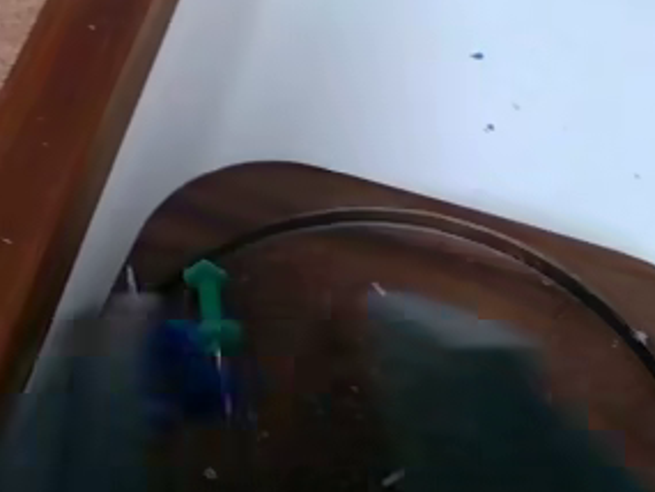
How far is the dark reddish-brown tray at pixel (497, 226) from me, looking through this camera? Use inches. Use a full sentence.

In this image, the depth of the dark reddish-brown tray at pixel (497, 226) is roughly 6.0 in.

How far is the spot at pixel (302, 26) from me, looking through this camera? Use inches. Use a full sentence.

In this image, the depth of the spot at pixel (302, 26) is roughly 7.1 in.

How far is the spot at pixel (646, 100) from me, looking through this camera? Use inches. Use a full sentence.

In this image, the depth of the spot at pixel (646, 100) is roughly 7.2 in.

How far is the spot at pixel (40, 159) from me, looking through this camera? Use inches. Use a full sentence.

In this image, the depth of the spot at pixel (40, 159) is roughly 5.1 in.

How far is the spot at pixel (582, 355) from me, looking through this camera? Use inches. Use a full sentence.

In this image, the depth of the spot at pixel (582, 355) is roughly 5.3 in.

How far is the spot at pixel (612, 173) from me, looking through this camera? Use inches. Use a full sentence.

In this image, the depth of the spot at pixel (612, 173) is roughly 6.8 in.

